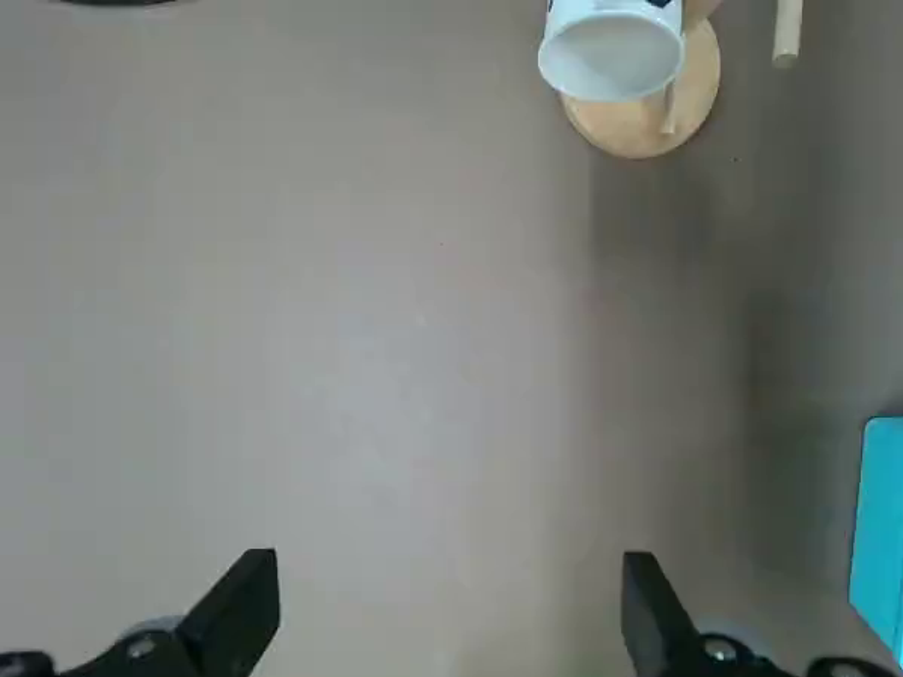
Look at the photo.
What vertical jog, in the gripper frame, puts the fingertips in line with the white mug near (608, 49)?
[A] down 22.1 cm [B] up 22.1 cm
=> [B]
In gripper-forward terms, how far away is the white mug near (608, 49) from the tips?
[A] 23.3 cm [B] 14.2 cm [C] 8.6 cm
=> [A]
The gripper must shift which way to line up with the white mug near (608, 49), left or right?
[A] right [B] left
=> [A]
